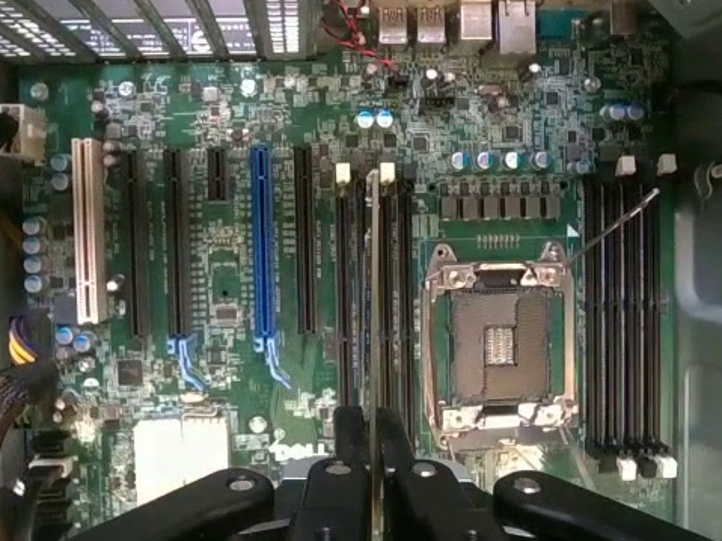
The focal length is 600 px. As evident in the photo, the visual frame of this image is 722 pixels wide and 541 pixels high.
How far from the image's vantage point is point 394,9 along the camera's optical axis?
0.266 m

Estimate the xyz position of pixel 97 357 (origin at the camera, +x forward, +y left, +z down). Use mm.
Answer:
(281, 128, 42)

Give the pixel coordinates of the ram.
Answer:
(374, 312)

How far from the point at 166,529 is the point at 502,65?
0.848ft

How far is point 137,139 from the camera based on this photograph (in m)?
0.276

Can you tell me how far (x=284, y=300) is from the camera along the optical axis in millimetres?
288

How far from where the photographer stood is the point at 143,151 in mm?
276

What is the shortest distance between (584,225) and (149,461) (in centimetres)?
24.1

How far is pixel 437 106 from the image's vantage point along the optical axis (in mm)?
281

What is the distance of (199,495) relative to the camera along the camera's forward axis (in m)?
0.096

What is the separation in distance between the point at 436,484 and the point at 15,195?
0.250 m

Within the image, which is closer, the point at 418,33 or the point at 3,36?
the point at 3,36

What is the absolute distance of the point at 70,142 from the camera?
271 mm

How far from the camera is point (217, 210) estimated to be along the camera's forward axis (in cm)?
28.2

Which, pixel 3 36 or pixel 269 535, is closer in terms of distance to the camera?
pixel 269 535

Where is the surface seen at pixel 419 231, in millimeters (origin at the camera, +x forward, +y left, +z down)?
(292, -28, -19)

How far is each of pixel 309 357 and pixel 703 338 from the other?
0.188 m

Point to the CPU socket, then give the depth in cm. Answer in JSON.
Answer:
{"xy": [501, 344], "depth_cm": 30.0}

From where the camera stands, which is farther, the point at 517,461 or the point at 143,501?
the point at 517,461
